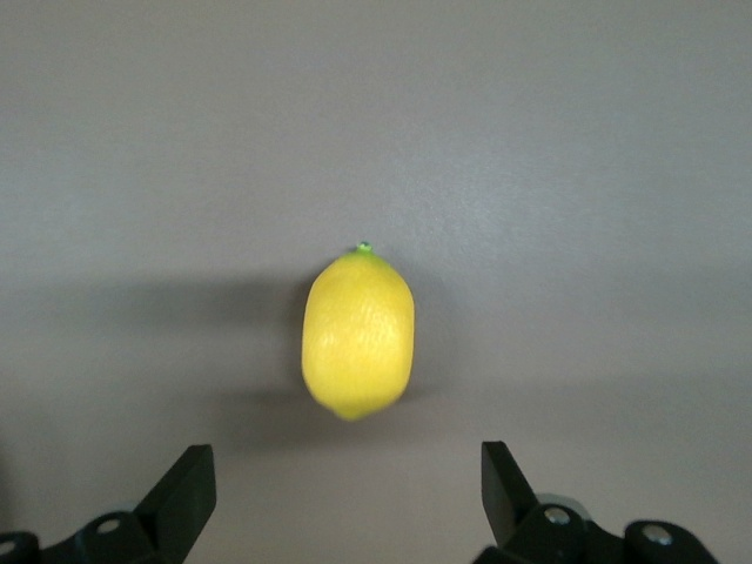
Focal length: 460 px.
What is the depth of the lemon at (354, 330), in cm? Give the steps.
Actual size ≈ 5.3 cm
Opposite edges: (304, 329), (413, 333)
Apparent size = √((413 - 304)² + (333 - 329)²) = 109 px
Depth = focal length × actual size / apparent size = 460 × 5.3 / 109 = 22.4 cm
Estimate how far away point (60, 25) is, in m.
0.254
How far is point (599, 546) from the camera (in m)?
0.100
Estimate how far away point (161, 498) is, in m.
0.115
